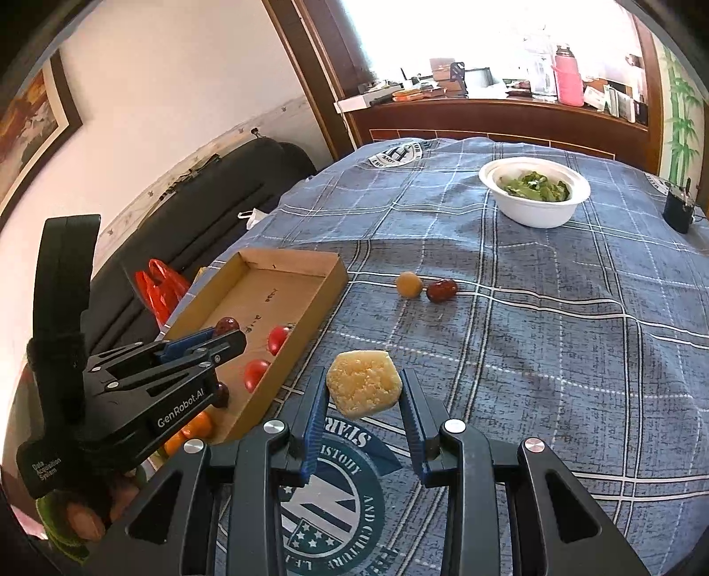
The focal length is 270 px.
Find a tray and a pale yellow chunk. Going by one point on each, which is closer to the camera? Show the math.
Tray: pixel (309, 265), depth: about 33.7 cm
Pale yellow chunk: pixel (364, 390), depth: about 10.3 cm
Comparison: 10.3 < 33.7
Answer: pale yellow chunk
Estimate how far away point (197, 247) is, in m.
1.029
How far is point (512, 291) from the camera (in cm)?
23.3
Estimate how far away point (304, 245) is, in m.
0.399
